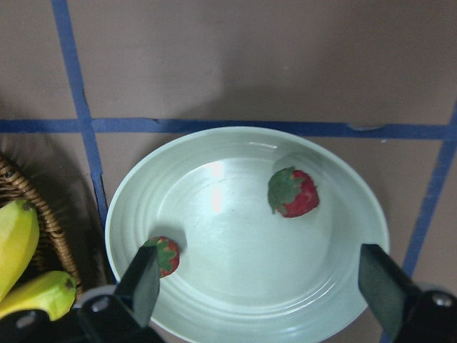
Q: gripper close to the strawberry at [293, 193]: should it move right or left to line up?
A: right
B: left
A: A: right
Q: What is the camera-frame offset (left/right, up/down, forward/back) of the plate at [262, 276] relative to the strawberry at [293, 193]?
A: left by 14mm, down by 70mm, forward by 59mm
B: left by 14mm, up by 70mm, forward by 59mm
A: A: left by 14mm, down by 70mm, forward by 59mm
